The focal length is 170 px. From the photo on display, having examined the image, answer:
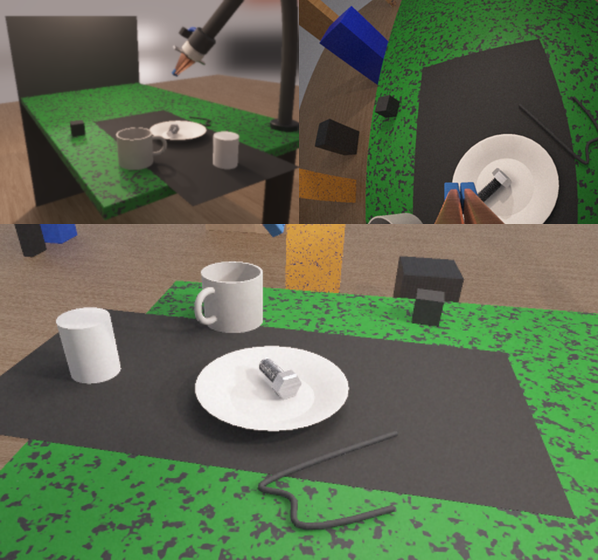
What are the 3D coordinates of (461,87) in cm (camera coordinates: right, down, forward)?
(2.8, -5.5, 37.7)

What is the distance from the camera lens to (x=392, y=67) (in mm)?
525

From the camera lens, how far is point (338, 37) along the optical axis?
104.7 centimetres

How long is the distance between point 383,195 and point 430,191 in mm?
131

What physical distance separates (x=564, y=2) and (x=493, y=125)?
429 mm

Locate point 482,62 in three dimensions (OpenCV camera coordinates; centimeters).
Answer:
(7.9, -11.6, 37.9)

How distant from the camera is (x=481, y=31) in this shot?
42.0cm

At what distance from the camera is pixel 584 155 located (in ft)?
0.712

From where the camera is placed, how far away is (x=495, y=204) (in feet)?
0.817

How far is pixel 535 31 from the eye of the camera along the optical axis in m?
0.349

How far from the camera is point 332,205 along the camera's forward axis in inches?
54.55

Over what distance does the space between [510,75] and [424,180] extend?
0.281 m

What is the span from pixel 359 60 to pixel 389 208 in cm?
137.2

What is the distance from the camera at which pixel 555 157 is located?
240 mm

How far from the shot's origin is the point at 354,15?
1.069 m

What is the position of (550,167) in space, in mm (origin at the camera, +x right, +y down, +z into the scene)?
(158, 85, 223)

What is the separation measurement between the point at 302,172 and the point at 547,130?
4.815ft
